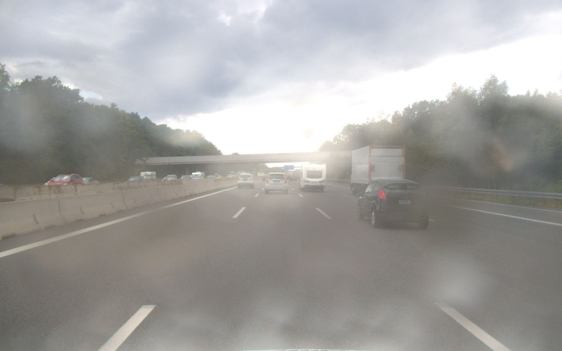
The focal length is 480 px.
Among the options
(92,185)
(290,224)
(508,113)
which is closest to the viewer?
(290,224)

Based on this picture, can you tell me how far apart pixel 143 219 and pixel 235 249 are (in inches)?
316

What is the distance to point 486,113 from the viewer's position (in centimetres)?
6660

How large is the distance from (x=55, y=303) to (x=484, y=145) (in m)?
37.9

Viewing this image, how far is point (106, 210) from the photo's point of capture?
17.8 m

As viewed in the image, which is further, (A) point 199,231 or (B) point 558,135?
(B) point 558,135

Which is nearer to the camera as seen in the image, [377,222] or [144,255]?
[144,255]

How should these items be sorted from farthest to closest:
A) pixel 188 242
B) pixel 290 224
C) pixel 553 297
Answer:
pixel 290 224
pixel 188 242
pixel 553 297

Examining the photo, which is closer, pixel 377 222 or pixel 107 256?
pixel 107 256

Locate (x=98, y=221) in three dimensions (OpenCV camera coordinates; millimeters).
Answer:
(-6084, 1462, 15954)

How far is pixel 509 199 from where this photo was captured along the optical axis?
3142cm

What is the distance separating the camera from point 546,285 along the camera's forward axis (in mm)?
7023

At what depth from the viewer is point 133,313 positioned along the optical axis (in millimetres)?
5517

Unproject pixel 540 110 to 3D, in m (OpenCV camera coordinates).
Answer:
(29.08, -6.99, 53.09)

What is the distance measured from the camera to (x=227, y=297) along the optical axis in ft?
20.3

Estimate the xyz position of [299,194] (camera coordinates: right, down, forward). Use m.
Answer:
(1.56, 1.58, 40.99)

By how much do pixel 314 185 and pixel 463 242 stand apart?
32866mm

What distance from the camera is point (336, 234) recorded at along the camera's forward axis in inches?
514

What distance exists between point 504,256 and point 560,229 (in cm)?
671

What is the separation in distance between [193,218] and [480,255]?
1093cm

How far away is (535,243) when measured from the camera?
37.9ft

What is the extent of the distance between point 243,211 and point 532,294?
619 inches

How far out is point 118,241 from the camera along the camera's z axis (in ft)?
37.1
